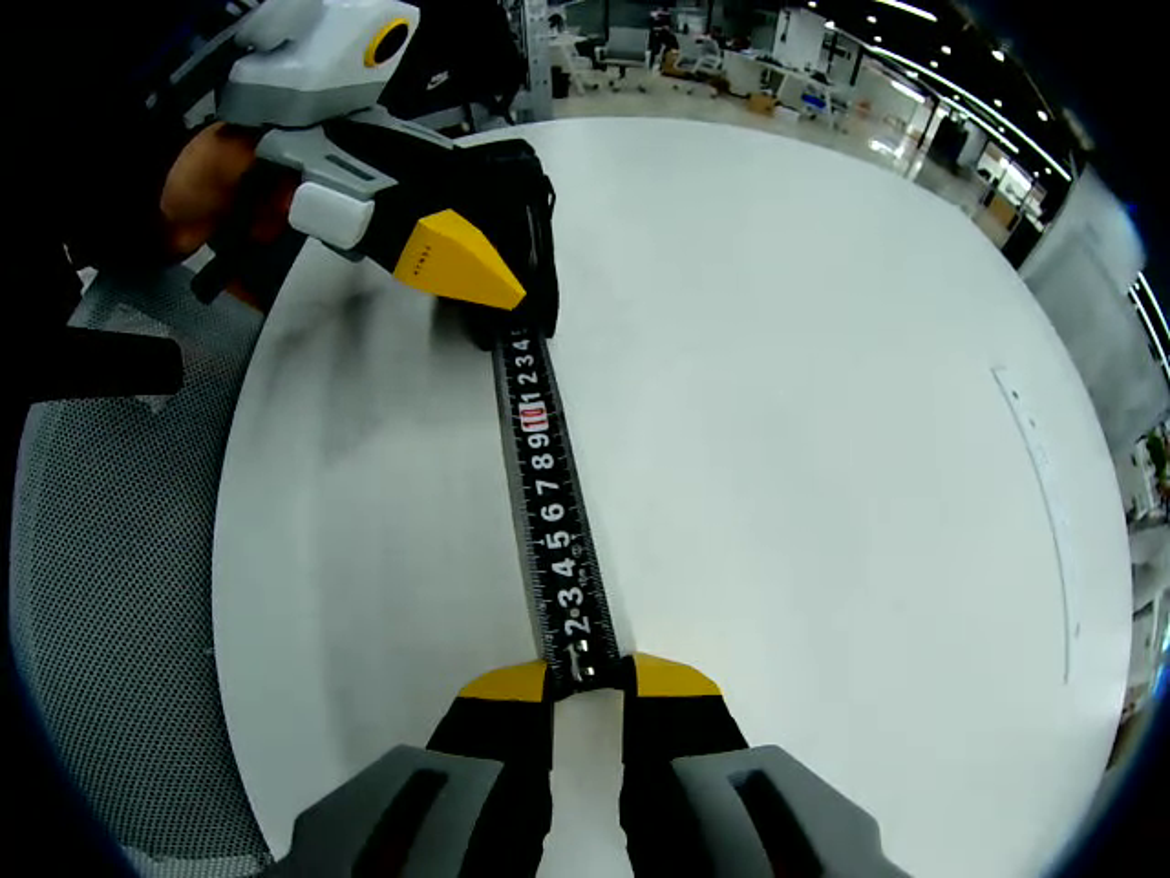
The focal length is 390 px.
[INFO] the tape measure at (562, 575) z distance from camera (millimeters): 118
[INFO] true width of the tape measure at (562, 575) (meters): 0.023
